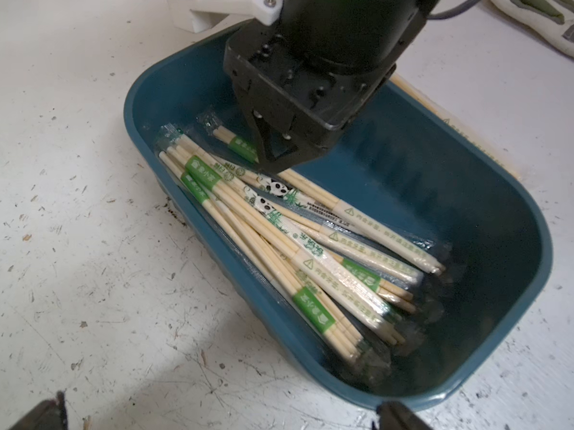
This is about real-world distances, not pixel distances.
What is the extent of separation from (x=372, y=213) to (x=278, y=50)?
0.476ft

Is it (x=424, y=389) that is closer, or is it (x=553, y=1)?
(x=424, y=389)

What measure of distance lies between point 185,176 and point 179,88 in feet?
0.227

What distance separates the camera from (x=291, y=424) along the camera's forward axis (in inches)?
7.33

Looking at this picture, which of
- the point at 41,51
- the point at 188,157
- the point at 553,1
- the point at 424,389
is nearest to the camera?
the point at 424,389

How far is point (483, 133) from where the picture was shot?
0.335m

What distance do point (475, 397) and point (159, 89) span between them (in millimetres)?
288

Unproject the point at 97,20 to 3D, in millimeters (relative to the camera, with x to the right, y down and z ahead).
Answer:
(-211, -204, 335)

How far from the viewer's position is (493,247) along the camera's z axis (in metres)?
0.231

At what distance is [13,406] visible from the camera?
0.156 meters

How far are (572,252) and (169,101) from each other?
32.3 cm

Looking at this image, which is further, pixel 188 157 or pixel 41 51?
pixel 41 51

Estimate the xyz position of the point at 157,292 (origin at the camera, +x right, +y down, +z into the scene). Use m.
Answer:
(-0.089, 0.050, 0.206)

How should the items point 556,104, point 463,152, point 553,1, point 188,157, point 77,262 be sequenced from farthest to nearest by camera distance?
point 553,1 → point 556,104 → point 188,157 → point 463,152 → point 77,262

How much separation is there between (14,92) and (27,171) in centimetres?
9.6

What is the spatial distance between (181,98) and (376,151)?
163 mm

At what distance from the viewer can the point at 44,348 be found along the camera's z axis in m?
0.174

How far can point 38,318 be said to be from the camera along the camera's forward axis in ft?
0.595

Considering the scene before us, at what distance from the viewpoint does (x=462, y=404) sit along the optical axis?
21.3cm

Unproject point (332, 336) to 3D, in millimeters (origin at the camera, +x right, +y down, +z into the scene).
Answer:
(26, 72, 208)

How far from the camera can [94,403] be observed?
0.547 ft

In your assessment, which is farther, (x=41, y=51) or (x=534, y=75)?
(x=534, y=75)

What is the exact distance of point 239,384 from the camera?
0.624 ft
